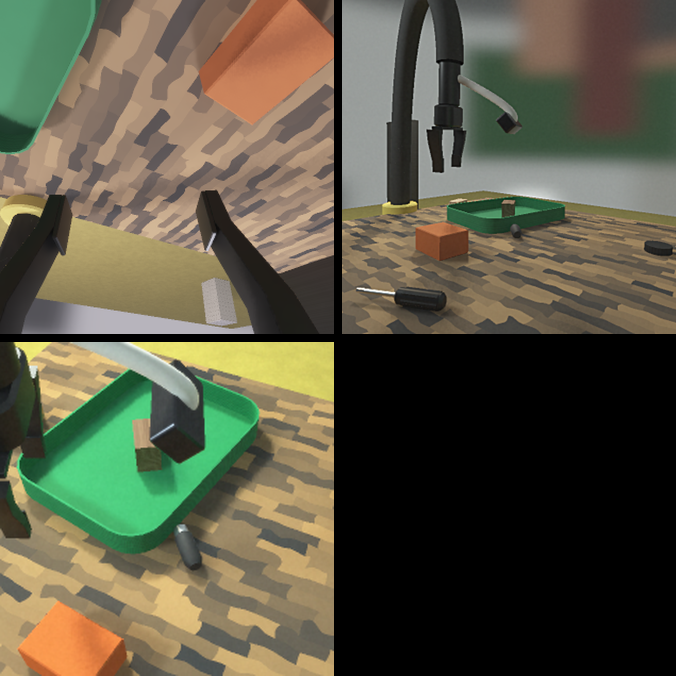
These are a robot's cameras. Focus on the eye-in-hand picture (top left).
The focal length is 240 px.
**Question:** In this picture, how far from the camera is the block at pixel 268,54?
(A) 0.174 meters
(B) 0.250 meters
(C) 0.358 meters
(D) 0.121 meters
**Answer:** A

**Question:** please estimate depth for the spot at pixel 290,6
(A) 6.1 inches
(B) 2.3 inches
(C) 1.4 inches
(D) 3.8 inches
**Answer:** A

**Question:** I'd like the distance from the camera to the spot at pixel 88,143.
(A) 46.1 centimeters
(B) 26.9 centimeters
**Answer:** B

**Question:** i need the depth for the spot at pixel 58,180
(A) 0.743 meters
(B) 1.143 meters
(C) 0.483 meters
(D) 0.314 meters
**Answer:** D

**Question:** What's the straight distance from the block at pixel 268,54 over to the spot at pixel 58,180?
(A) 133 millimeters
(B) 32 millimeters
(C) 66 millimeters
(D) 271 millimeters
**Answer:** D

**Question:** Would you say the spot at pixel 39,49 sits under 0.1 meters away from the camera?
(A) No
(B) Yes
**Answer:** A

